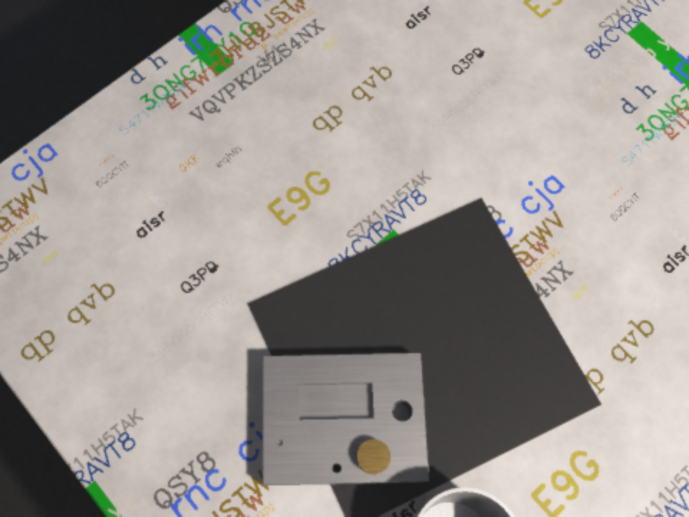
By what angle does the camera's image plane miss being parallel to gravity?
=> 72 deg
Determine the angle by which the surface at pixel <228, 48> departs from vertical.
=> 90 deg
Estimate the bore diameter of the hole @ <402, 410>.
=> 2 centimeters
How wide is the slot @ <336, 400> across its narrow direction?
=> 3 centimeters
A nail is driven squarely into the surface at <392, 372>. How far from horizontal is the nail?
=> 90 deg
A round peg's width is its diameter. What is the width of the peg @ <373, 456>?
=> 3 centimeters
